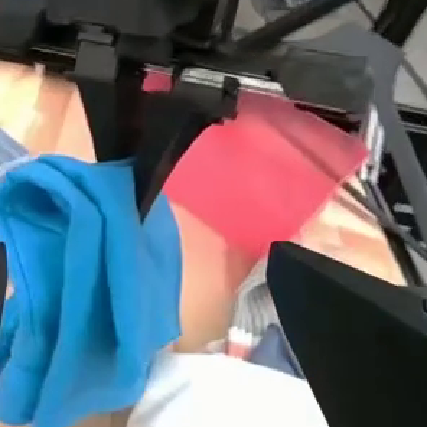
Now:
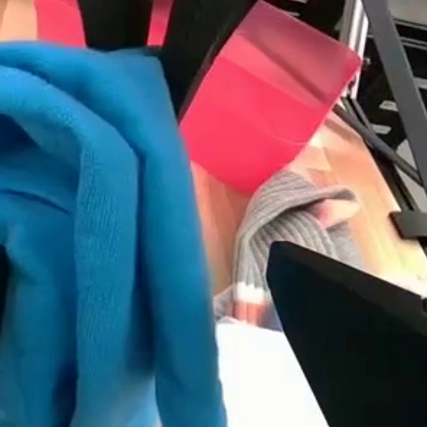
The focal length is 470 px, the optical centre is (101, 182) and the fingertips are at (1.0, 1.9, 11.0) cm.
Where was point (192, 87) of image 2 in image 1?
[154, 183]
